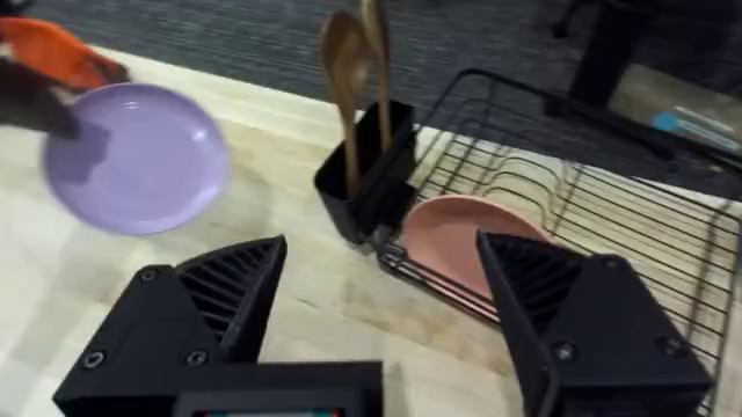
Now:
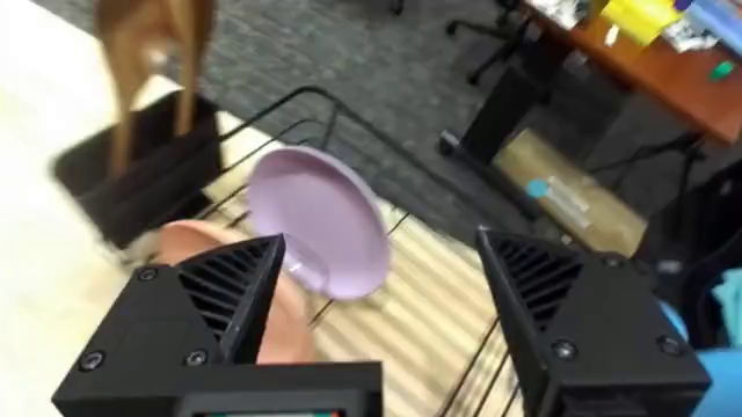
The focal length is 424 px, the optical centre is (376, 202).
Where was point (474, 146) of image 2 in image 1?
[585, 97]
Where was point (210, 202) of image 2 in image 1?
[414, 190]
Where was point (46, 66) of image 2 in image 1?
[246, 120]
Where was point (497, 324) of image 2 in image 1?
[711, 243]
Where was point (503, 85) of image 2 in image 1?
[605, 24]
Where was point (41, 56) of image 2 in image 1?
[239, 113]
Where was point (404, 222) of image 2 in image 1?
[581, 170]
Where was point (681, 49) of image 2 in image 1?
out of view
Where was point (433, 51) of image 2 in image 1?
[509, 17]
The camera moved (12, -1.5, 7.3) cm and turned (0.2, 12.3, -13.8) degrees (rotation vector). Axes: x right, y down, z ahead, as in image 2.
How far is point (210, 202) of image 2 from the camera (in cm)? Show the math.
Same point in image 1: (414, 190)
Lens distortion: small
Corrected for the turn = (414, 190) rotated by (-0.2, -12.3, 13.8) degrees = (325, 190)
Shift in x = 325 - 210 = 115 px
Pixels from centre = 325 - 376 = -51 px
Depth = (focal length * move right - pixels from centre * move ahead) / shift = (424 * 12 - (-51) * 7.3) / 115 = (5088 - (-372.3)) / 115 = 5460.3 / 115 = 47.5 cm
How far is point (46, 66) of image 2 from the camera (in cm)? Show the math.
Same point in image 1: (246, 120)
Lens distortion: small
Corrected for the turn = (246, 120) rotated by (-0.2, -12.3, 13.8) degrees = (165, 71)
Shift in x = 165 - 46 = 119 px
Pixels from centre = 165 - 376 = -211 px
Depth = (focal length * move right - pixels from centre * move ahead) / shift = (424 * 12 - (-211) * 7.3) / 119 = (5088 - (-1540.3)) / 119 = 6628.3 / 119 = 55.7 cm
